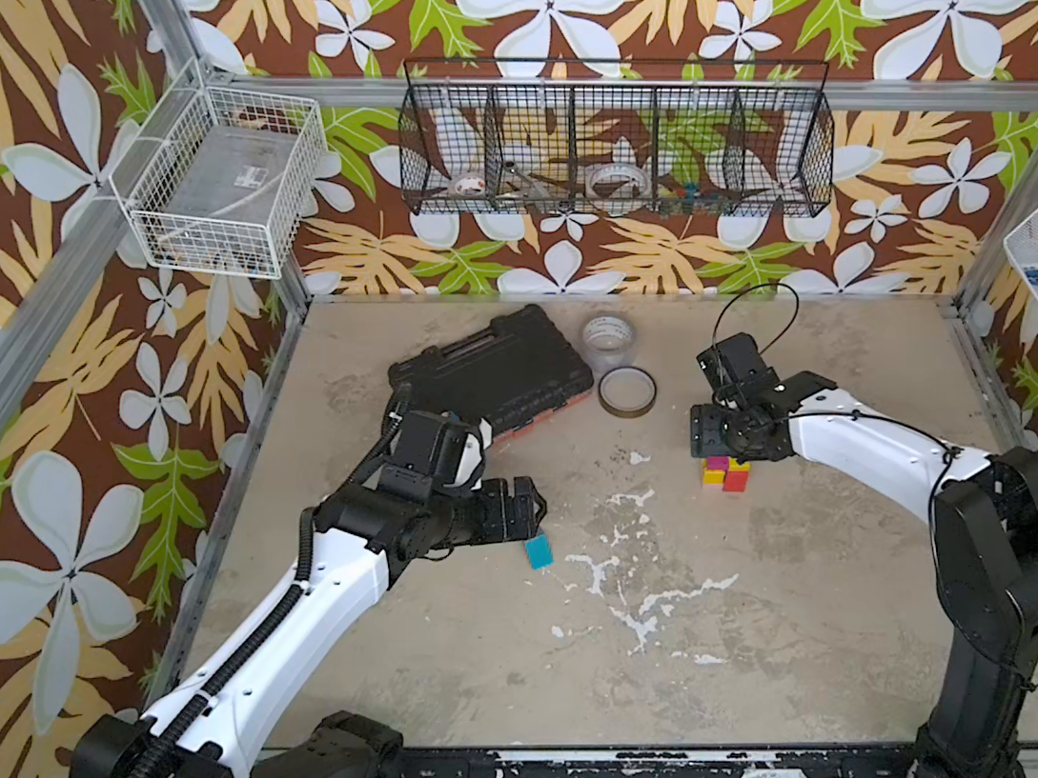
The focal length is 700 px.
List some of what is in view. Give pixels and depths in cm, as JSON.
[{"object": "metal jar lid ring", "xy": [621, 386], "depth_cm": 110.5}]
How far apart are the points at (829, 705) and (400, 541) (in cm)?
56.3
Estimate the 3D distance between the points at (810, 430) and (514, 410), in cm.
48.3
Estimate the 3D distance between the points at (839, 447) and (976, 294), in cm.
78.0
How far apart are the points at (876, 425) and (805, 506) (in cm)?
40.4
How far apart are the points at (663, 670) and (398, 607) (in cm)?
34.2
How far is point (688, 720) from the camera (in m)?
0.81
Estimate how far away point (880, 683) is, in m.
0.83
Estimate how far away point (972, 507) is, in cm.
50.0
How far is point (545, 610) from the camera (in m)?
0.89
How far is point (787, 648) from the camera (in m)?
0.86
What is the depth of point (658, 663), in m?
0.85
